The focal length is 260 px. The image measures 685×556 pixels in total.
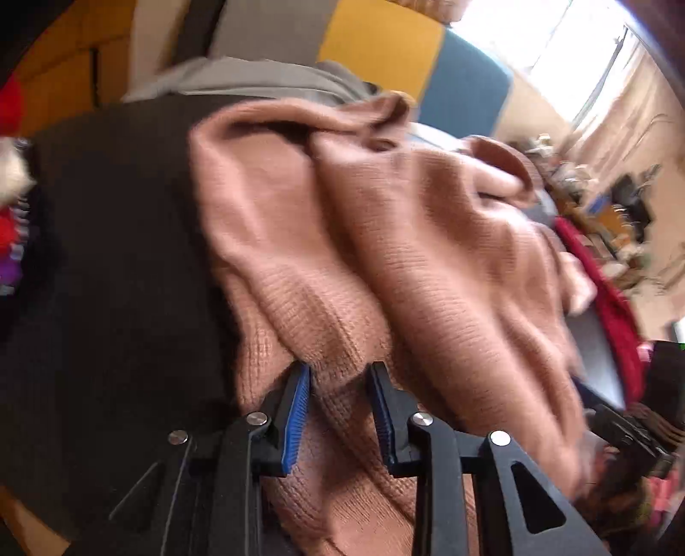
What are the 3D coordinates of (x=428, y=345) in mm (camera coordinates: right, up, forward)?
(47, -24, 127)

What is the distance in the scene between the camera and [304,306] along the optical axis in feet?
0.404

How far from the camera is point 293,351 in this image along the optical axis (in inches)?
4.69

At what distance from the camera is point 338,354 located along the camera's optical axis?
0.118m

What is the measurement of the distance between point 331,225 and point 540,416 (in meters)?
0.180

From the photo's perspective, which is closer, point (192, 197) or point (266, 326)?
point (266, 326)

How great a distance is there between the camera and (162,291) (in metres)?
0.137

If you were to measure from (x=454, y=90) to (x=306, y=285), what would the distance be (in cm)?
100.5

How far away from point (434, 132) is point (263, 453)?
0.928 metres

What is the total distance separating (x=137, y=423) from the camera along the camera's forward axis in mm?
97

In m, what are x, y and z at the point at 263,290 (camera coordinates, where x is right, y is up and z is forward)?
(-0.035, 0.004, 0.125)

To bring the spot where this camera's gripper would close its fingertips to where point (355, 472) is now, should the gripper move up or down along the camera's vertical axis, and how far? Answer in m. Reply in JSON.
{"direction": "down", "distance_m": 0.045}

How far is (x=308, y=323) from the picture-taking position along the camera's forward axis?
4.76 inches

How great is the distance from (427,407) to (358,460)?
4.7 cm

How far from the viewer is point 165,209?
16.8cm

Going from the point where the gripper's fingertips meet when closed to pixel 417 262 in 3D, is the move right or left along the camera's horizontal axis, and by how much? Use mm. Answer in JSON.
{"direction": "right", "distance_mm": 46}

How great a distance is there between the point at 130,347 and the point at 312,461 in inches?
4.54

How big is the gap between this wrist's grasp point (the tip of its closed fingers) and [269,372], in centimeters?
3.5

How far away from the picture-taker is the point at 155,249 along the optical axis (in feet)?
0.490

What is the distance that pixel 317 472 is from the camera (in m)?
0.099

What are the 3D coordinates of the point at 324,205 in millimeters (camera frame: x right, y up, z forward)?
(-8, 64, 175)

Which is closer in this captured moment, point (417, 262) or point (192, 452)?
point (192, 452)

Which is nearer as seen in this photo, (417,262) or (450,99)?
(417,262)

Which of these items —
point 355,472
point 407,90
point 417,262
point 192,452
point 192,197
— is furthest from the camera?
point 407,90

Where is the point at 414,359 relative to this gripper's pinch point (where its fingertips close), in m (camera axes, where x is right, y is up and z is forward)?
(0.042, 0.002, 0.004)

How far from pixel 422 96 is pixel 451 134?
0.192 meters

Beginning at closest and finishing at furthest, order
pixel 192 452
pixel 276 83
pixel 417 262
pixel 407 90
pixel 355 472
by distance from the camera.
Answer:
pixel 192 452 → pixel 355 472 → pixel 417 262 → pixel 276 83 → pixel 407 90
